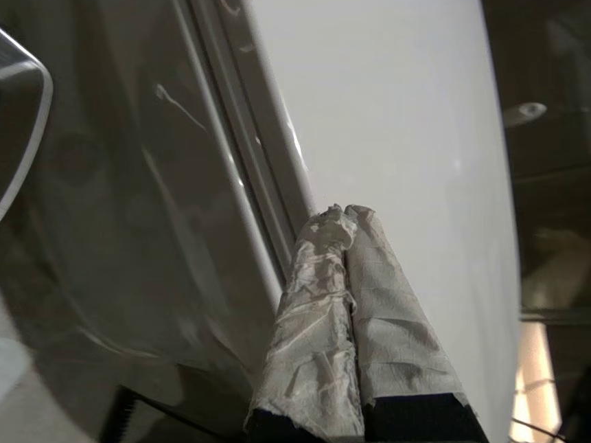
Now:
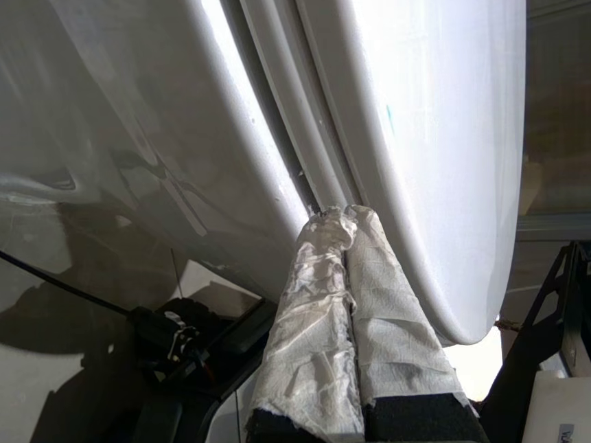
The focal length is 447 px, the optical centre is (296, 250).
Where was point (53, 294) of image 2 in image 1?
[171, 424]
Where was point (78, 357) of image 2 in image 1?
out of view
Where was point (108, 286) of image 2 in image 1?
[209, 410]
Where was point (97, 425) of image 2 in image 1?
out of view
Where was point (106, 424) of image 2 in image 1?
out of view
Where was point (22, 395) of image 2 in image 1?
out of view
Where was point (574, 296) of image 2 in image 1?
out of view
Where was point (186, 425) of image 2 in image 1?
out of view
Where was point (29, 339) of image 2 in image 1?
out of view
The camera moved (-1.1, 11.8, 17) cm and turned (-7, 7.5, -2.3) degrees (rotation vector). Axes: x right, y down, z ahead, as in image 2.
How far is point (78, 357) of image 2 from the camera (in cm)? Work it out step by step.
In image 1: out of view, so can't triangulate
Depth ≈ 51.8 cm
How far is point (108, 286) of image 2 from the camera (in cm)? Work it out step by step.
In image 1: (209, 410)
Lens distortion: small
With the camera's turn undone = (209, 410) rotated by (7, -7.5, 2.3) degrees = (145, 350)
Shift in y = 350 - 286 = 64 px
Pixels from centre = 350 - 250 = 100 px
Depth = (focal length × move down - pixels from centre × move ahead) / shift = (447 × 11.8 - 100 × 17) / 64 = (5274.6 - 1700) / 64 = 3574.6 / 64 = 55.9 cm
